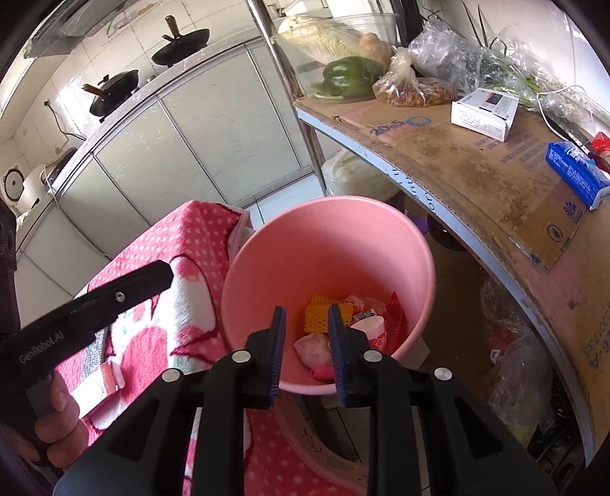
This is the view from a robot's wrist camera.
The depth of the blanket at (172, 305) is 206 millimetres.
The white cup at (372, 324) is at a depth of 297 millimetres.
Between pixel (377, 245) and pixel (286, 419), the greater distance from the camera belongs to pixel (377, 245).
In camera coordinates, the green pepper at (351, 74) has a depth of 298 millimetres.
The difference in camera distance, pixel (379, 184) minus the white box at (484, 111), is 345 millimetres.
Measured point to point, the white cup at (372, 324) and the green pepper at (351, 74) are 387 millimetres apart.
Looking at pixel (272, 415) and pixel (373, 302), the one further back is pixel (373, 302).
